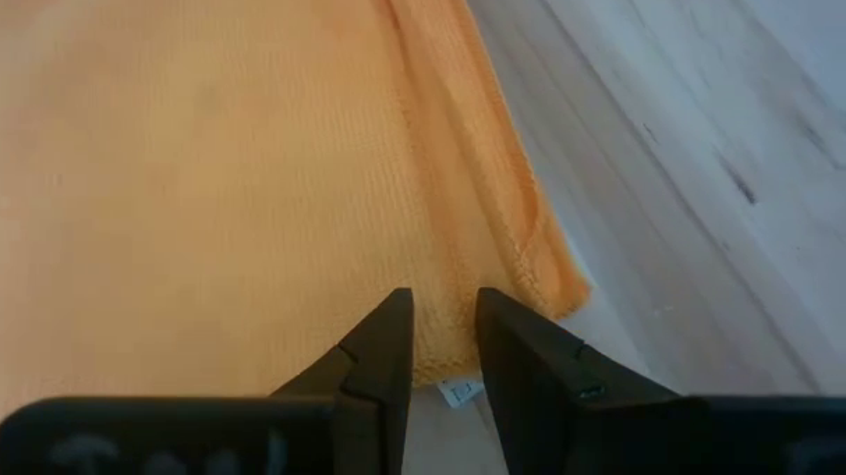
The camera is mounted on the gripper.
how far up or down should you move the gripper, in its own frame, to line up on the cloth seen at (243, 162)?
Move 2.7 centimeters up.
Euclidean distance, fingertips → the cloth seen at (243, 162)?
7.1 centimeters in a straight line.
